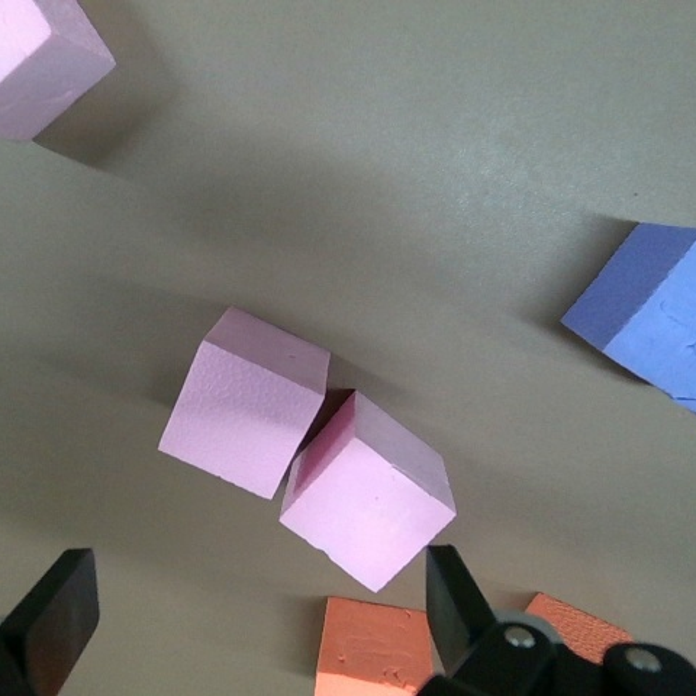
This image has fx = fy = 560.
Input: Gripper's trailing side when heading for the orange block near (374,653), camera view: right or left?
Output: left
Input: From the camera's viewpoint, on which side of the pink block near (369,499) is the pink foam cube near (253,395) not located: right or left?
Output: right
Input: To extend this photo's scene beyond the orange block near (374,653), continuing away from the gripper, should I add canvas on the right or left edge?
Output: right
Input: A curtain drawn sideways across the camera's view hides the pink block near (369,499) sooner than the pink foam cube near (253,395). Was it drawn from the right or left?
Output: right
